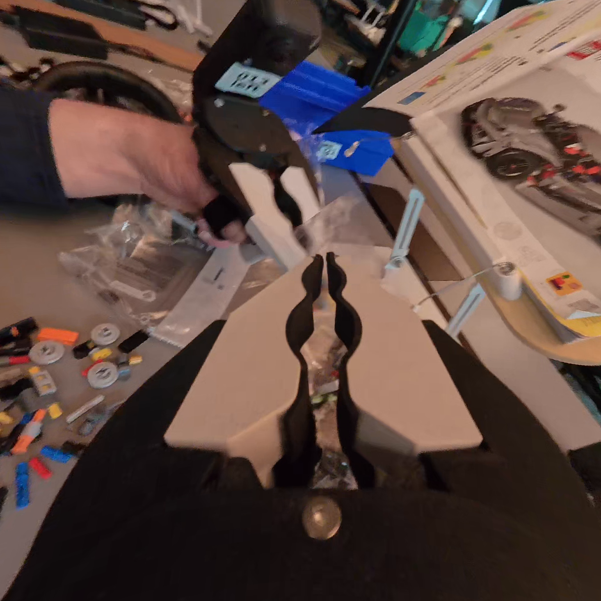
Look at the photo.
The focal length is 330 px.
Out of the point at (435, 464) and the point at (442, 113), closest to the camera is the point at (435, 464).
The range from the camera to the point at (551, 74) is 11.3 inches.
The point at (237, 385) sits 3.0 inches from the camera.
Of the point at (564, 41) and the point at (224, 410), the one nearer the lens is the point at (224, 410).
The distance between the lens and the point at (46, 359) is 9.9 inches.
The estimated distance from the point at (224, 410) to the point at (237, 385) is 0.3 inches.
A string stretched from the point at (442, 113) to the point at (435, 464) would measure 14.6 inches.
